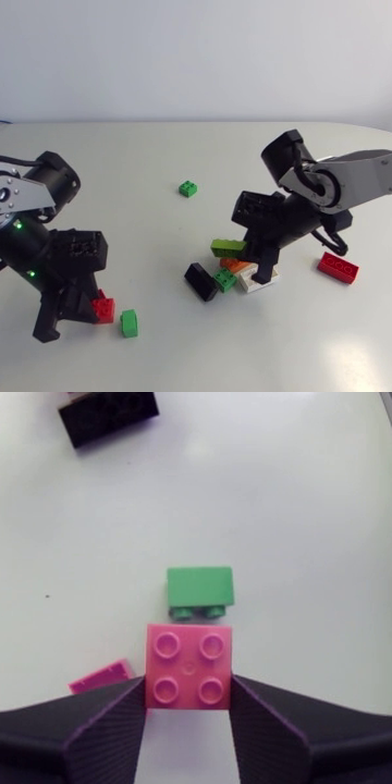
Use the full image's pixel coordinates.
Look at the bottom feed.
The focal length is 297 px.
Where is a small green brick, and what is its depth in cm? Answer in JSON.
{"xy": [199, 591], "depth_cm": 13.9}
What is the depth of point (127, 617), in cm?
16.5
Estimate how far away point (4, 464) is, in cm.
17.1
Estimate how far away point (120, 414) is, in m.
0.163
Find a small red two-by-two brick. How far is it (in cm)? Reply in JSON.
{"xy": [189, 667], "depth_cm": 10.5}
